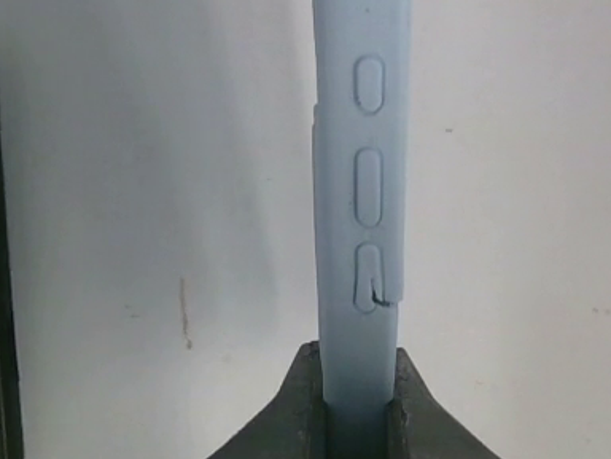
**Question:** Give the depth of pixel (83, 289) relative to the camera.
(A) 21 centimeters (B) 10 centimeters
**Answer:** (A)

**Question:** distance from pixel (379, 142) to pixel (449, 313)?
(A) 8 centimeters (B) 17 centimeters
**Answer:** (B)

**Question:** So how far is pixel (83, 289) from pixel (221, 0)?
(A) 2 centimeters (B) 5 centimeters (C) 11 centimeters (D) 1 centimeter
**Answer:** (C)

**Question:** I'm wondering how far pixel (384, 96) is from pixel (298, 429).
(A) 2 centimeters (B) 5 centimeters
**Answer:** (B)

**Question:** Give me the range from the camera to pixel (277, 448).
(A) 9 centimeters (B) 14 centimeters
**Answer:** (A)

**Question:** what depth is pixel (221, 0) at
(A) 11 centimeters (B) 21 centimeters
**Answer:** (B)

**Question:** distance from camera to pixel (379, 142)?
(A) 32 centimeters (B) 17 centimeters (C) 9 centimeters
**Answer:** (C)

**Question:** From the camera, how far is pixel (384, 96)?
(A) 9 centimeters (B) 17 centimeters
**Answer:** (A)

